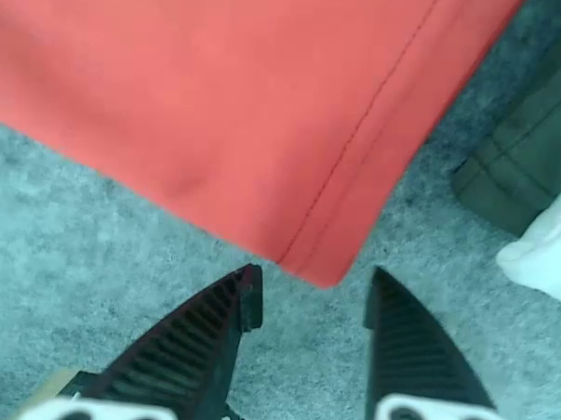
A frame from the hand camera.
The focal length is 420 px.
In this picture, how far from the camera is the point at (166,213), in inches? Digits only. 5.7
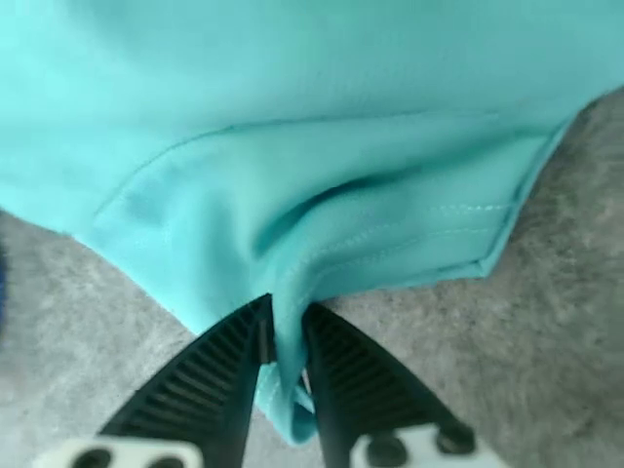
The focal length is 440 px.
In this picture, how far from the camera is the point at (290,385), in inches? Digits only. 5.0
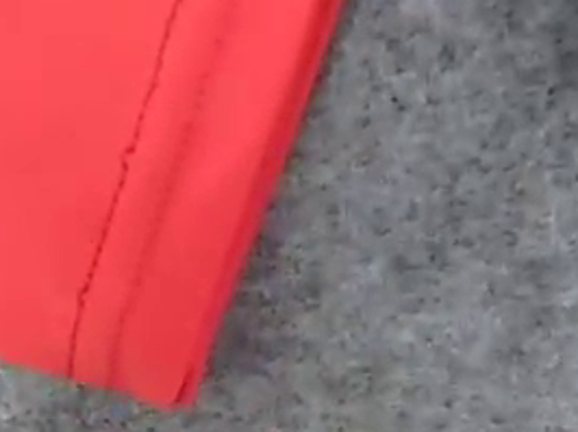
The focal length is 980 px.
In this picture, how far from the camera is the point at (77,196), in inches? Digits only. 6.1
